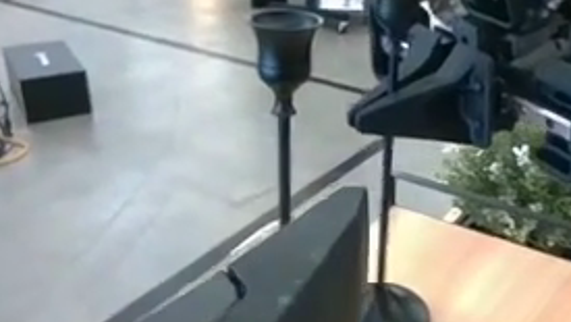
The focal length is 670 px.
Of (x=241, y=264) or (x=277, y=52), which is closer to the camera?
(x=241, y=264)

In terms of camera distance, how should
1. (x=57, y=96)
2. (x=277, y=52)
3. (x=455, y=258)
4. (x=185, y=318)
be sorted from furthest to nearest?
(x=57, y=96) → (x=455, y=258) → (x=277, y=52) → (x=185, y=318)

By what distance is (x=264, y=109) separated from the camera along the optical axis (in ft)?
11.125

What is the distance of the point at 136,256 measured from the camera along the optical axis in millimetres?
2368

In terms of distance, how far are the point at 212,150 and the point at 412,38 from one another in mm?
2639

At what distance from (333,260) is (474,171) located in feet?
1.927

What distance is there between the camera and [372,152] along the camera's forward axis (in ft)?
9.605

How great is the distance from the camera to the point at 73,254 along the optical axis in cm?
239.0

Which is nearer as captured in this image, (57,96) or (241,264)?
(241,264)

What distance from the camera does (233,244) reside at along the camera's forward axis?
2.389m

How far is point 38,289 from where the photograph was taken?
87.97 inches

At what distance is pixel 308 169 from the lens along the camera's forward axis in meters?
2.829

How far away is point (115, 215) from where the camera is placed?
259.9 centimetres

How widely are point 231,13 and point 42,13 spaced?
119.9 centimetres

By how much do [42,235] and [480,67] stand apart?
2342 millimetres

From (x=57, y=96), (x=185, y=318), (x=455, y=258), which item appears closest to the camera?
(x=185, y=318)

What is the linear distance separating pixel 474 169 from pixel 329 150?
7.636 feet

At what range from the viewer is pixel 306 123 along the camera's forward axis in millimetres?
3219

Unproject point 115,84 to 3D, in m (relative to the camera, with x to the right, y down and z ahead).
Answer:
(-0.848, -0.404, 3.698)

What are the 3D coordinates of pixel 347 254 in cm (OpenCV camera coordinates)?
(0.8, 1.2, 9.0)

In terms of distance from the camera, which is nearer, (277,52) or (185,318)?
(185,318)

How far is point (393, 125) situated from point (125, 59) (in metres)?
3.836

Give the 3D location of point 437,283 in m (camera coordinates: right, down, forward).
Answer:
(0.154, 0.125, 0.680)
